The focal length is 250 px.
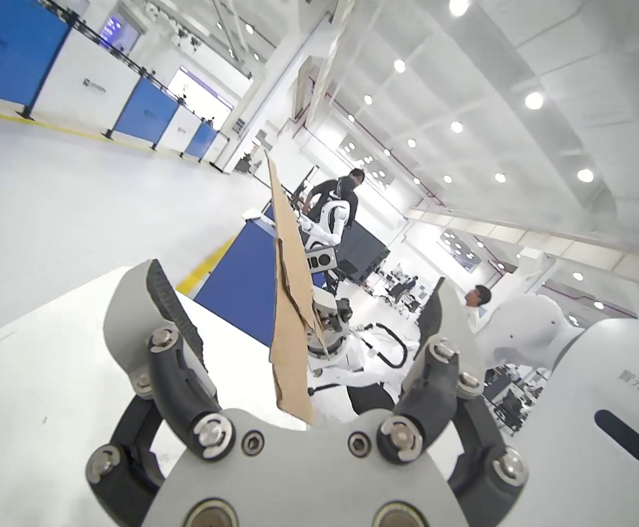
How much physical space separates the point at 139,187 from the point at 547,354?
3.66m

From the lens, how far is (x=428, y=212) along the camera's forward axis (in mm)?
7346

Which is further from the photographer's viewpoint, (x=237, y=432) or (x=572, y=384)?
(x=572, y=384)

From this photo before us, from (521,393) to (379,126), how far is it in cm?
727.9

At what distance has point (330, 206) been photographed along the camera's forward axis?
2587mm

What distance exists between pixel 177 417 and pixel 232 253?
1598 mm

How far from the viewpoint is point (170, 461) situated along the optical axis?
1.129 ft

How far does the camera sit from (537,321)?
1.469 ft

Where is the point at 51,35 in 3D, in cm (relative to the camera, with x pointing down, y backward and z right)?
(-219.7, -196.6, -255.2)

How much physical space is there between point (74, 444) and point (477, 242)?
857.2 centimetres

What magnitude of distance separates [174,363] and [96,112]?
184.13 inches

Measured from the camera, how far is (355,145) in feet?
23.60

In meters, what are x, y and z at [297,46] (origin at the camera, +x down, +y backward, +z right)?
(-4.808, -5.447, -0.470)

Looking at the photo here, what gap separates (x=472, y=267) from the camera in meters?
7.45

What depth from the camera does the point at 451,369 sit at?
80 mm

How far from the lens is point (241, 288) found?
5.303 ft

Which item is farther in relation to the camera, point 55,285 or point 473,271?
point 473,271

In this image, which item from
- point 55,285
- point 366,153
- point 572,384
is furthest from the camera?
point 366,153

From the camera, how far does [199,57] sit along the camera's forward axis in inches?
224.84

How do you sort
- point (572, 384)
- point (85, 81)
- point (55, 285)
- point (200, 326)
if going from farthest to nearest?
point (85, 81) → point (55, 285) → point (200, 326) → point (572, 384)

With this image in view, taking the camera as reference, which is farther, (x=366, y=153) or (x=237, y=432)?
(x=366, y=153)

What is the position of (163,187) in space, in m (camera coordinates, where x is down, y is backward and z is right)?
(-1.078, -3.381, -2.199)

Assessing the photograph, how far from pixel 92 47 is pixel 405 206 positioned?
7.13 meters
